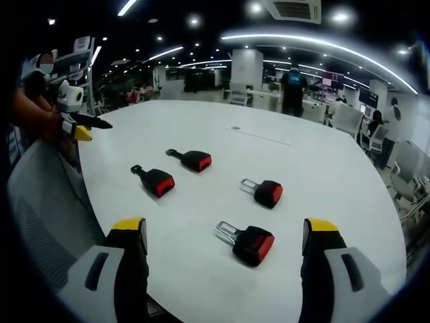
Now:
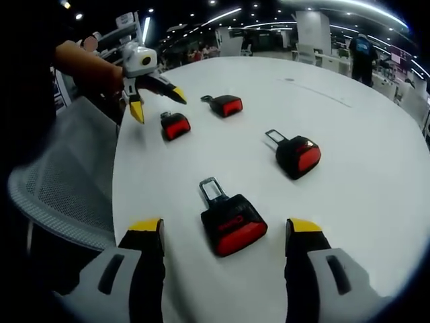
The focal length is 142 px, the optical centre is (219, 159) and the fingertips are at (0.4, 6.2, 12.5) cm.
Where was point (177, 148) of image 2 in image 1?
[170, 203]
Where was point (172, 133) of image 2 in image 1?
[160, 190]
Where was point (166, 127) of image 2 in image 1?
[155, 186]
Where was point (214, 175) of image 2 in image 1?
[222, 219]
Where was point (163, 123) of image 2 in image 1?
[147, 180]
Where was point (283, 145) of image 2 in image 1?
[258, 189]
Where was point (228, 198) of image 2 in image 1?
[243, 230]
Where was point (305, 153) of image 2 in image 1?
[275, 191]
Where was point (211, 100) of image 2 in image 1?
[181, 156]
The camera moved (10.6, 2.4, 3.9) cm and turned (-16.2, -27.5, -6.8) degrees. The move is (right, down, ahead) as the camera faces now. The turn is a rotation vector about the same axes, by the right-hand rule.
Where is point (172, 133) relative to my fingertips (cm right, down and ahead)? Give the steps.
In image 1: (160, 190)
Lens distortion: small
Without the rotation = (160, 190) rotated by (16.2, 27.5, 6.8) degrees = (231, 145)
Disparity in x = 231 - 172 = 59 px
Pixels from centre = 231 - 219 = 12 px
Depth = (focal length · move right - pixels from centre · move ahead) / disparity = (142 · 10.6 - 12 · 3.9) / 59 = (1505.2 - 46.8) / 59 = 1458.4 / 59 = 24.7 cm
Right of the camera ≈ -8.6 cm
Down from the camera ≈ -4.7 cm
From the fingertips = (right, down, depth) - fingertips = (-8.6, -4.7, 24.7) - (0.4, 6.2, 12.5) = (-9.0, -10.9, 12.2) cm
Between the fingers? no
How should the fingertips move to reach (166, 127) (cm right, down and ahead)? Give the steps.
In image 1: (155, 186)
Lens distortion: small
Without the rotation = (155, 186) rotated by (16.2, 27.5, 6.8) degrees = (227, 141)
Disparity in x = 227 - 166 = 61 px
Pixels from centre = 227 - 219 = 8 px
Depth = (focal length · move right - pixels from centre · move ahead) / disparity = (142 · 10.6 - 8 · 3.9) / 61 = (1505.2 - 31.2) / 61 = 1474 / 61 = 24.2 cm
Right of the camera ≈ -9.7 cm
Down from the camera ≈ -5.8 cm
From the fingertips = (right, down, depth) - fingertips = (-9.7, -5.8, 24.2) - (0.4, 6.2, 12.5) = (-10.1, -12.0, 11.7) cm
Between the fingers? no
